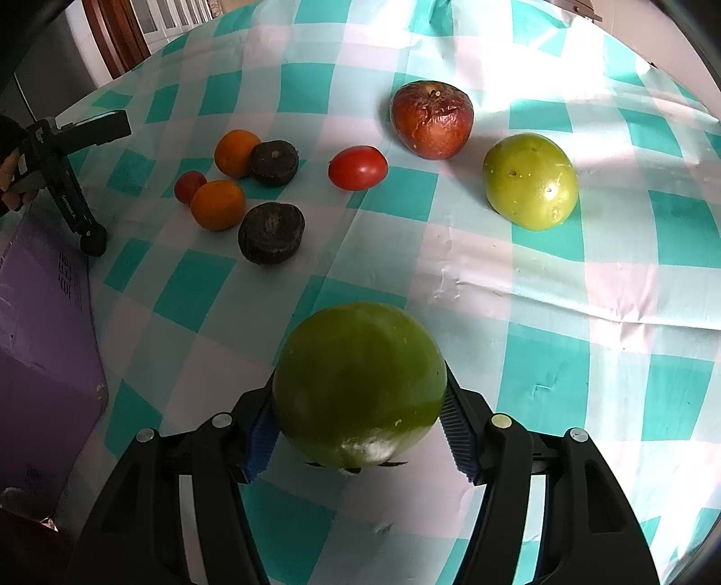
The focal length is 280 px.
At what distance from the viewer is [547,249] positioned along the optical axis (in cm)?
14.6

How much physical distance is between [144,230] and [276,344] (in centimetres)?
20.4

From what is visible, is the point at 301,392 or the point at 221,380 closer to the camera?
the point at 301,392

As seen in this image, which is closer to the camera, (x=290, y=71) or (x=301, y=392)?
(x=301, y=392)

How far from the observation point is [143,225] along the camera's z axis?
0.209 metres

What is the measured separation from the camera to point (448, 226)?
0.163m

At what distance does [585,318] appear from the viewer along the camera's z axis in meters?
0.123

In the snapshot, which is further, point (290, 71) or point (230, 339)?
point (290, 71)

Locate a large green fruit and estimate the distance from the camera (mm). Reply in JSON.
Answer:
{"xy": [358, 383], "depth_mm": 72}

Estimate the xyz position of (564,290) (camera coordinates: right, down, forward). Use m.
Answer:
(0.119, -0.005, 0.133)

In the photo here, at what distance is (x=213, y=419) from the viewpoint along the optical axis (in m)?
0.071

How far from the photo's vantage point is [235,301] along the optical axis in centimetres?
15.3

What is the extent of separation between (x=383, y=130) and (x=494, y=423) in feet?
0.760

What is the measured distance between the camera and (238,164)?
0.627 feet

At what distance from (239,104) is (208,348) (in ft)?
0.818

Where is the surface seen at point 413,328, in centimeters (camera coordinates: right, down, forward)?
(1.6, 0.9, 8.6)

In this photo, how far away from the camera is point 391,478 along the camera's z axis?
0.336ft

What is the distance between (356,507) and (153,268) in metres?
0.218
